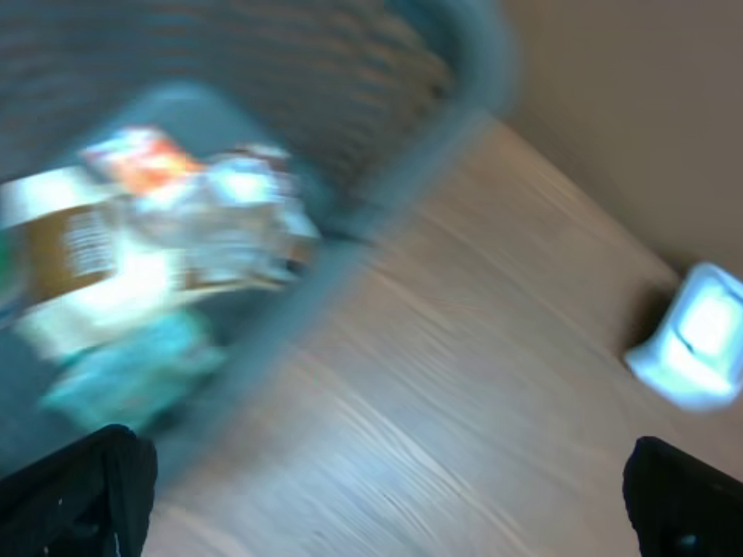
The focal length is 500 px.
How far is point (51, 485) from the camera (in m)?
0.072
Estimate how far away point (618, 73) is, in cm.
51.8
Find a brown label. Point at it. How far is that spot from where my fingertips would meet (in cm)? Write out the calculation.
Where the fingertips would meet: pixel (380, 458), depth: about 9.5 cm
Brown label: pixel (68, 242), depth: about 38.8 cm
Forward = object depth - fingertip depth = 38.8 - 9.5 = 29.3 cm
Right of the fingertips: about -24.6 cm
Down from the fingertips: about -6.3 cm
Total distance = sqrt(forward^2 + right^2 + down^2) = sqrt(29.3^2 + (-24.6)^2 + (-6.3)^2) = 38.8 cm
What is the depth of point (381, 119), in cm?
38.7
